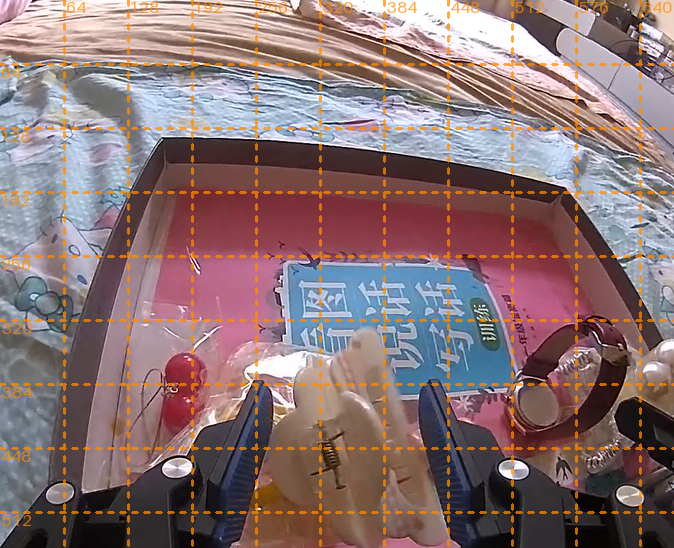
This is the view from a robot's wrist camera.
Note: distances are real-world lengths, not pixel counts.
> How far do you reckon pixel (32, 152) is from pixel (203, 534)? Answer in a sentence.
The direct distance between pixel (32, 152) and pixel (203, 534) works out to 33.7 cm.
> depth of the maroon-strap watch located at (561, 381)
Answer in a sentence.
The maroon-strap watch located at (561, 381) is at a depth of 18.7 cm.
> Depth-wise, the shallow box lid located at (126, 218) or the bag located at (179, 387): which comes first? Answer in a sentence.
Of the bag located at (179, 387) and the shallow box lid located at (126, 218), the one nearer the lens is the bag.
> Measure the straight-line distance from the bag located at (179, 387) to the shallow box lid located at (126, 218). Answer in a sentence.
The Euclidean distance from the bag located at (179, 387) to the shallow box lid located at (126, 218) measures 9.0 cm.
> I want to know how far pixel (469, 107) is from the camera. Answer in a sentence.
The camera is separated from pixel (469, 107) by 44.1 cm.
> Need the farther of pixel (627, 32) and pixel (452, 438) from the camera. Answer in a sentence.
Of the pair pixel (627, 32) and pixel (452, 438), the one farther out is pixel (627, 32).
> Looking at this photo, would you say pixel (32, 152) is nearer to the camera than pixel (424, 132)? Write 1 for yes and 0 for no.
1
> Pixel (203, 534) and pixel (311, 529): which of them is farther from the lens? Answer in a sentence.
Of pixel (203, 534) and pixel (311, 529), the one sitting further away is pixel (311, 529).
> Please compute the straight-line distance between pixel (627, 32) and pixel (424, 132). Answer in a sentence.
The 3D distance between pixel (627, 32) and pixel (424, 132) comes to 224.2 cm.
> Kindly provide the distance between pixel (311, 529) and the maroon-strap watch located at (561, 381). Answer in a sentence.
Pixel (311, 529) and the maroon-strap watch located at (561, 381) sit about 15.0 cm from each other.
